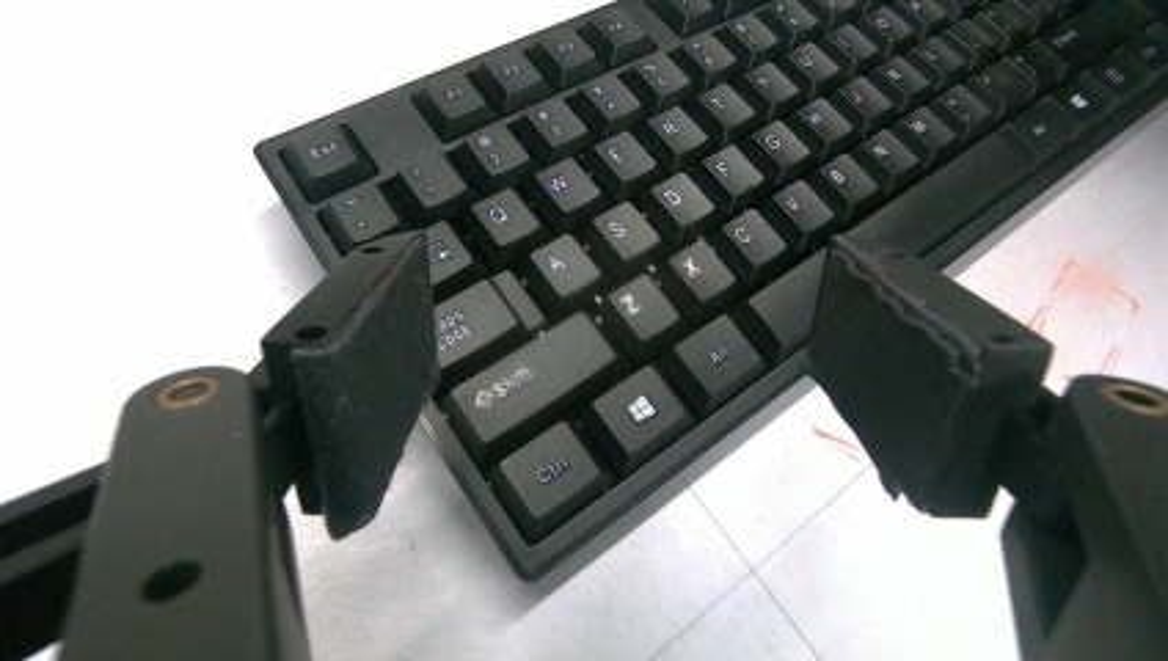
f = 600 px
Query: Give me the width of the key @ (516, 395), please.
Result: about 1.7 centimetres
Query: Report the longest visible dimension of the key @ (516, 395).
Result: about 3.8 centimetres
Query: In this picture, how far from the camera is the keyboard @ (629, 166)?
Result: about 15.9 centimetres
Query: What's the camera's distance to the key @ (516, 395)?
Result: about 13.0 centimetres
